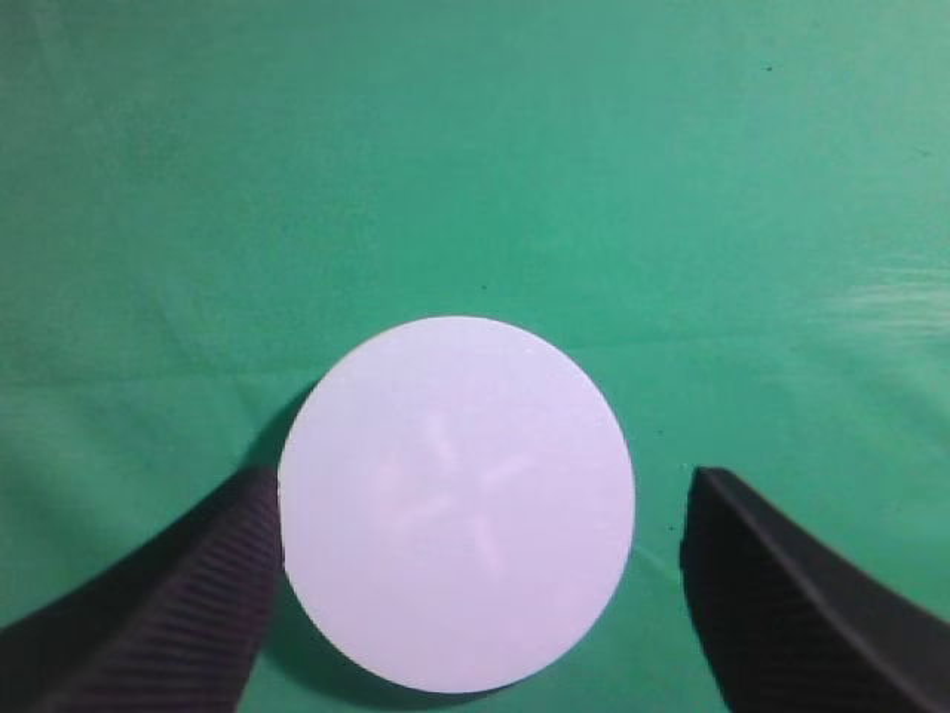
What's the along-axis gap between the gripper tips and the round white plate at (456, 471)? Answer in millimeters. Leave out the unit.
108
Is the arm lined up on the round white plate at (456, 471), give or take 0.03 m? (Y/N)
N
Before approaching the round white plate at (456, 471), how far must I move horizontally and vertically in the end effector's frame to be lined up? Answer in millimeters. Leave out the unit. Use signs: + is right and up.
(-9, -57)
